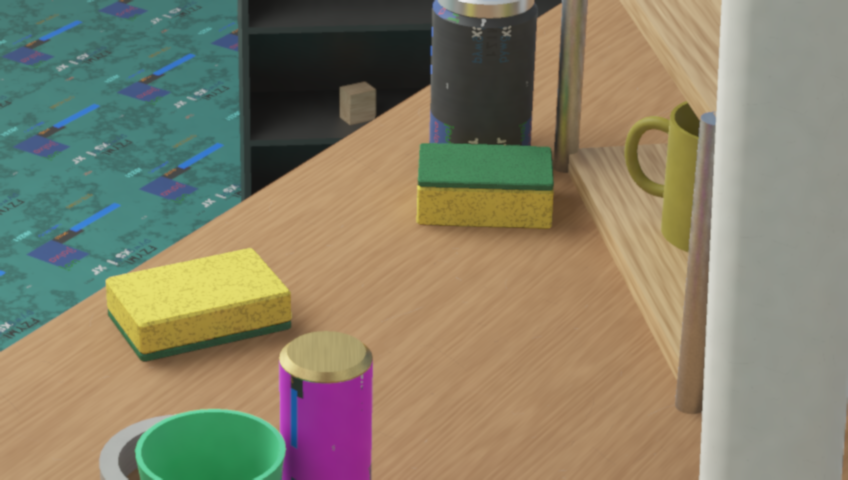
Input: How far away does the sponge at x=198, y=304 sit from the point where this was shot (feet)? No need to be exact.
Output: around 5 ft
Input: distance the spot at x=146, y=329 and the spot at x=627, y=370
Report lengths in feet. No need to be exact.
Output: around 1 ft
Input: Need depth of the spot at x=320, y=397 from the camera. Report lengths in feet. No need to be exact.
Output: around 4 ft
